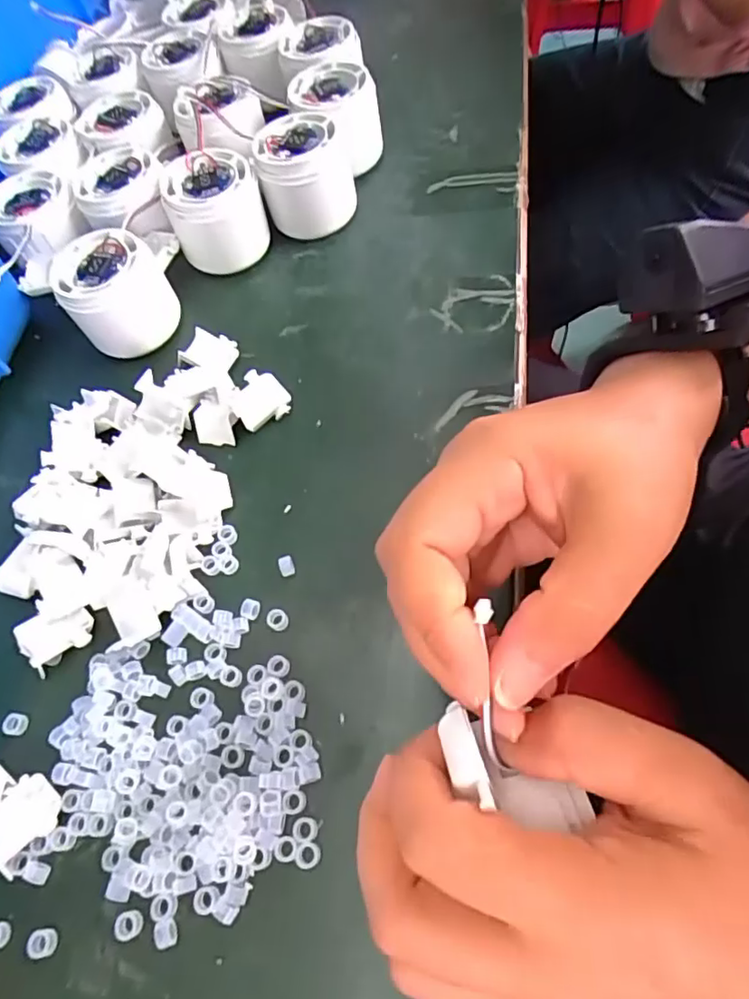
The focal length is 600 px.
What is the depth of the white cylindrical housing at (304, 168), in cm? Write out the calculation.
Opposite edges: (288, 113), (323, 237)
True size ≈ 8.2 cm
Size in pixels = sqrt((323 - 288)^2 + (237 - 113)^2) = 129 px
Distance = focal length * true size / size in pixels = 600 * 8.2 / 129 = 38.1 cm
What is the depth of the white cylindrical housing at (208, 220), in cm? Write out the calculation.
Opposite edges: (194, 152), (238, 273)
True size ≈ 8.0 cm
Size in pixels = sqrt((238 - 194)^2 + (273 - 152)^2) = 129 px
Distance = focal length * true size / size in pixels = 600 * 8.0 / 129 = 37.2 cm
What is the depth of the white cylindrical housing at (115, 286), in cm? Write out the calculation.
Opposite edges: (75, 239), (160, 348)
True size ≈ 8.1 cm
Size in pixels = sqrt((160 - 75)^2 + (348 - 239)^2) = 138 px
Distance = focal length * true size / size in pixels = 600 * 8.1 / 138 = 35.2 cm
